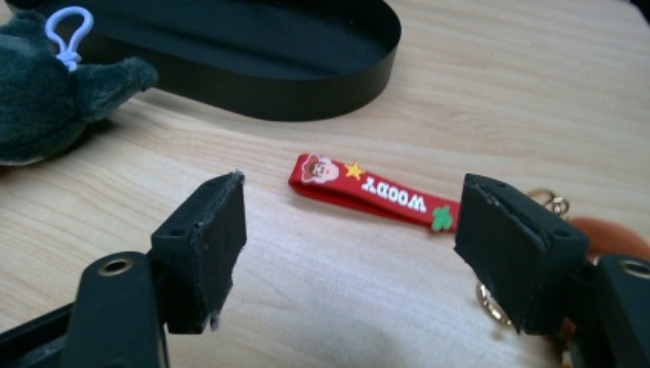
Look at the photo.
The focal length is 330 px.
What is the distance between pixel column 624, row 177 and pixel column 607, row 128, measured point to point, in inches? Format: JSON
Answer: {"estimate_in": 1.9}
Where along the depth axis is pixel column 624, row 177, counting from the camera, in inches? Format: JSON
Answer: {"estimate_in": 7.6}
Could you figure out which of pixel column 607, row 128 and pixel column 195, row 163 is farther away? Format: JSON
Answer: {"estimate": "pixel column 607, row 128"}
Now find how far pixel column 66, row 192 is from pixel column 567, row 149. Measure in inches. Format: JSON
Answer: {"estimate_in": 11.0}
How much distance separates the camera from pixel column 66, row 192, in inches? Format: JSON
Answer: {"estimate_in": 6.3}
